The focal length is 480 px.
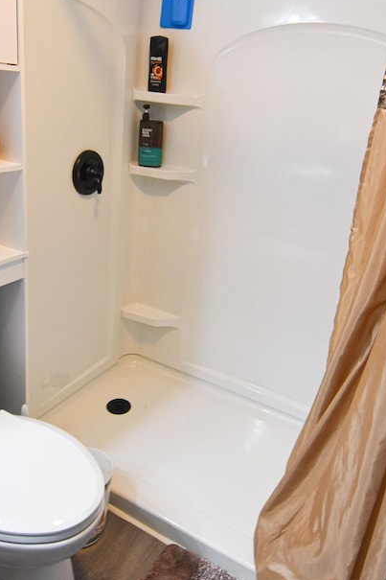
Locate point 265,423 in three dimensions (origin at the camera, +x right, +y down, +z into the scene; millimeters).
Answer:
(321, 581, 2174)

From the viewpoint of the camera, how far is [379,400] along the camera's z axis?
104 centimetres

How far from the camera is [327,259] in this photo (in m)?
1.92

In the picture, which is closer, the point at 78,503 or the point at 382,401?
the point at 382,401

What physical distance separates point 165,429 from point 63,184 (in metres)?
1.10

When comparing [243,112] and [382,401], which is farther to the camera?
[243,112]

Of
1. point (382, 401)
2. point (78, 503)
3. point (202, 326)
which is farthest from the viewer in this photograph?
point (202, 326)

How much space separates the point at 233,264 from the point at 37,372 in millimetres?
931

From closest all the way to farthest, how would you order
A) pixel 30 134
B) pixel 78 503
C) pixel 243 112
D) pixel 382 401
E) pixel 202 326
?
pixel 382 401
pixel 78 503
pixel 30 134
pixel 243 112
pixel 202 326

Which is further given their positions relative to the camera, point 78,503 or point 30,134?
point 30,134

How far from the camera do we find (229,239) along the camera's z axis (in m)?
2.10

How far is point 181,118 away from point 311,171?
2.02 feet

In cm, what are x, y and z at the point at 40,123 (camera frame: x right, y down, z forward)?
(-52, -57, 159)

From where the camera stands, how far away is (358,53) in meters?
1.63

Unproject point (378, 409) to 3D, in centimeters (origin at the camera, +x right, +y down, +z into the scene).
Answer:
(39, 25, 104)

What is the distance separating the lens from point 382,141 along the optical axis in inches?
40.3

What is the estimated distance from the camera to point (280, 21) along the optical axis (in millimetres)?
1698

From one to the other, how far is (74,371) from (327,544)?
128 centimetres

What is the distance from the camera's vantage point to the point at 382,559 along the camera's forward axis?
105 centimetres

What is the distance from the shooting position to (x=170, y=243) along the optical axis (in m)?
2.25

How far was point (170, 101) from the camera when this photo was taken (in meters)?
1.93

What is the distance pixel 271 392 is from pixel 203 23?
161 cm

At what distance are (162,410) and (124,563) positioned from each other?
0.69 meters
